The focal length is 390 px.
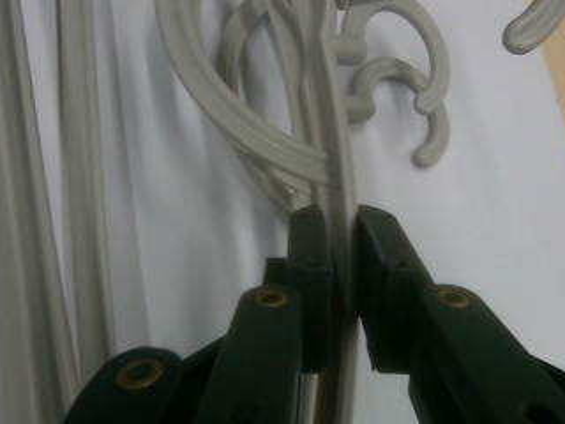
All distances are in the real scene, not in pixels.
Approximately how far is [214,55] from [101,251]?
105 millimetres

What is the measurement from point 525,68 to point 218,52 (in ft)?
0.78

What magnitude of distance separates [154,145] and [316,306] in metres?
0.11

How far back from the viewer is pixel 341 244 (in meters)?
0.10

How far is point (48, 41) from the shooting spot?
0.14 m

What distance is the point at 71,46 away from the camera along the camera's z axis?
0.13 metres

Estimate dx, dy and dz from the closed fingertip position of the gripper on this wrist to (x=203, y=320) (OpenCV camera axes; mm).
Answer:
(-45, 35, 37)

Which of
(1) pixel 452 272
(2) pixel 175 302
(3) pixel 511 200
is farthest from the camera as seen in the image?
(3) pixel 511 200

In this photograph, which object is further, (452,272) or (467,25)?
(467,25)

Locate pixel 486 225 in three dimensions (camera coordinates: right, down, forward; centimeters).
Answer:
(12.1, 0.8, 22.1)

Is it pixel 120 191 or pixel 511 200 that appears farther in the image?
pixel 511 200

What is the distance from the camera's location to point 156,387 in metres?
0.06

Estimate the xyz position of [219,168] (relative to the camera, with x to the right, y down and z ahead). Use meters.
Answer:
(-0.026, -0.018, 0.165)

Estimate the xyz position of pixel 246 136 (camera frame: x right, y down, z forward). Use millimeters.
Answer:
(-10, -21, 109)

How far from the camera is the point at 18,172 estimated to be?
112 millimetres

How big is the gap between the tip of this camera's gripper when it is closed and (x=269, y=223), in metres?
0.06

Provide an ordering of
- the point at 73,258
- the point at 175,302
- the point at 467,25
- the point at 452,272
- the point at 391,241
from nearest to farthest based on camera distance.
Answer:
1. the point at 391,241
2. the point at 73,258
3. the point at 175,302
4. the point at 452,272
5. the point at 467,25

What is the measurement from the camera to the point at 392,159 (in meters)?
0.20

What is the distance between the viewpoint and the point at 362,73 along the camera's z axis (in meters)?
0.20

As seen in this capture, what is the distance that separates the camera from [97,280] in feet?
0.36

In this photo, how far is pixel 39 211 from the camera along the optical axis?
4.41 inches

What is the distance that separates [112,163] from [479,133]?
0.694ft

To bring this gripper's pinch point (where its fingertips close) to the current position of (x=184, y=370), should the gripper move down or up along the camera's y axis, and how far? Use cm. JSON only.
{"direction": "down", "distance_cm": 1.8}

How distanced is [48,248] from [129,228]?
0.04 m

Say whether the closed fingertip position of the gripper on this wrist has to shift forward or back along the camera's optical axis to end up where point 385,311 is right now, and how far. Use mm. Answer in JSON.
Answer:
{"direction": "back", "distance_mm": 36}

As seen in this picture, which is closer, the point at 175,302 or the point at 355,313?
the point at 355,313

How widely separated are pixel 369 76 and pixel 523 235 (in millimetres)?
139
